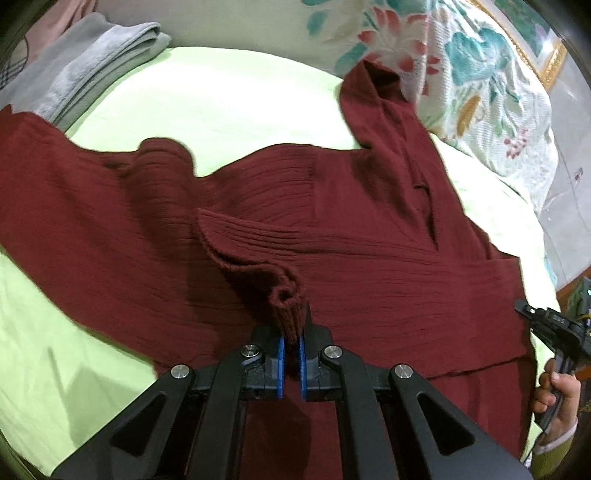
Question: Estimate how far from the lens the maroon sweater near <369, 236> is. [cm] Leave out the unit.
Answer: 17.9

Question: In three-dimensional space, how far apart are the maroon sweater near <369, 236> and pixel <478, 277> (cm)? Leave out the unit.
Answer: 21.6

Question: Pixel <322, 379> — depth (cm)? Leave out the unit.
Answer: 6.7

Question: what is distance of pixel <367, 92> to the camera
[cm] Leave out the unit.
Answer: 27.6

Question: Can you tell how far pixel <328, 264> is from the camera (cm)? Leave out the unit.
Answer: 15.9

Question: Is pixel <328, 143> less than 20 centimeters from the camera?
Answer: No.

